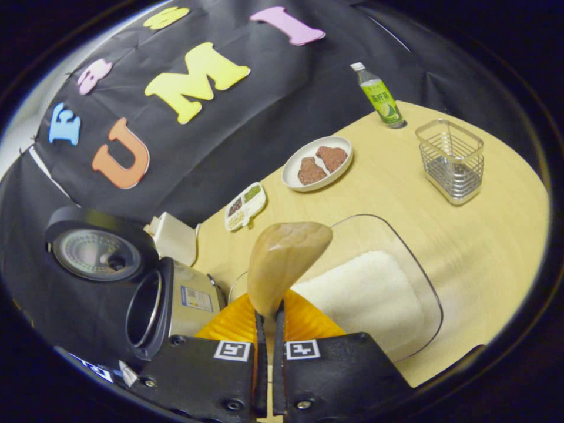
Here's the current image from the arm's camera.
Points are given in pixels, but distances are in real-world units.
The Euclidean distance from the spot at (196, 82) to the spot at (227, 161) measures sixteen inches.
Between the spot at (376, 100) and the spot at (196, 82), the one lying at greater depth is the spot at (196, 82).
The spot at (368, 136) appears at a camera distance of eighteen inches.
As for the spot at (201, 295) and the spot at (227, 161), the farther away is the spot at (227, 161).
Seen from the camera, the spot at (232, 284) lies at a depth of sixteen inches.
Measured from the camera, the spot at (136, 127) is twenty inches away.
